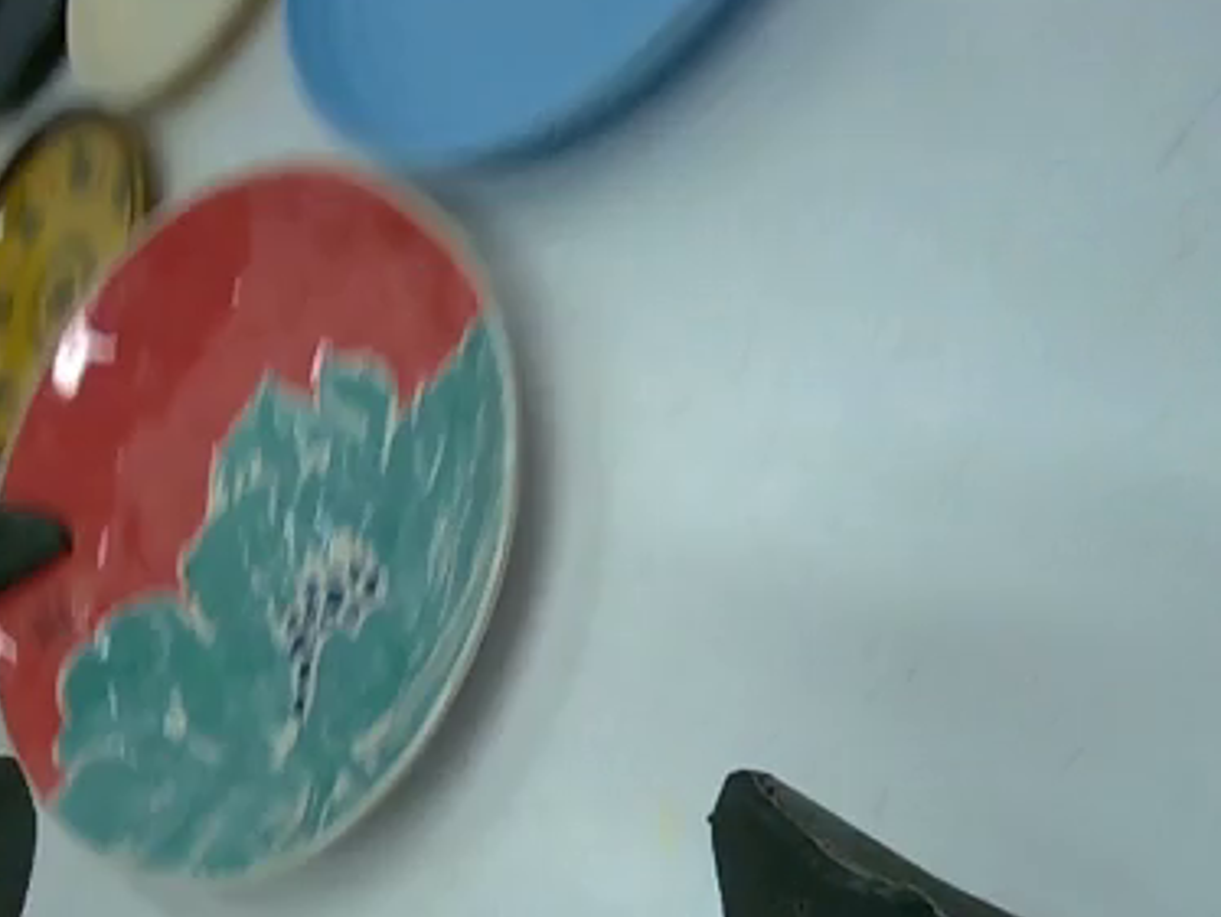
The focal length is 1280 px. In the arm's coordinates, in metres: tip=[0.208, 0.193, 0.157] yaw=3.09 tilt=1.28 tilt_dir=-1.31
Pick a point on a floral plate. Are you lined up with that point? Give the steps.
Floral plate: at (269, 435)
Where the gripper would land if lowered straight down: (918, 873)
Gap right in the picture ≈ -0.186 m
Gap up in the picture ≈ 0.143 m
Picture right, in the arm's axes = (cos(yaw), sin(yaw)) = (cos(3.09), sin(3.09)) = (-0.999, 0.052)
Picture up, in the arm's axes = (-sin(yaw), cos(yaw)) = (-0.052, -0.999)
Move = gap right * picture right + gap up * picture up = -0.186 * (-0.999, 0.052) + 0.143 * (-0.052, -0.999) = (0.178, -0.153) m
Target = tip + move = (0.208, 0.193) + (0.178, -0.153) = (0.386, 0.040) m
Distance to move = sqrt(0.178^2 + (-0.153)^2) = 0.235 m
Lined up (within 0.02 m)? 0.235 >= 0.02, so no
